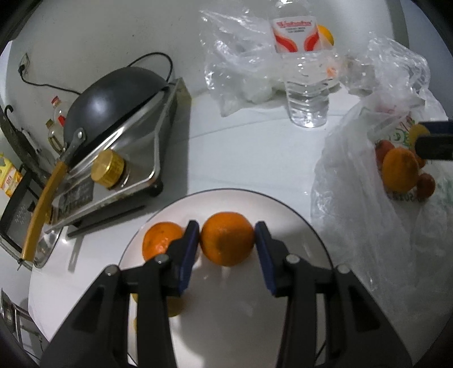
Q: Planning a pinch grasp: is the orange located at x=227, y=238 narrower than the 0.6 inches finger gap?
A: no
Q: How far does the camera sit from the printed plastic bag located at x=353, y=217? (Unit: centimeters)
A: 11.1 centimeters
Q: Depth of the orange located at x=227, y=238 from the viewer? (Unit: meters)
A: 0.101 meters
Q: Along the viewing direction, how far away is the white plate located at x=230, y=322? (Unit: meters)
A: 0.096 meters
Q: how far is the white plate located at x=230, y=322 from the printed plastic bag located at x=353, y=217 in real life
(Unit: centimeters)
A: 12.6 centimeters
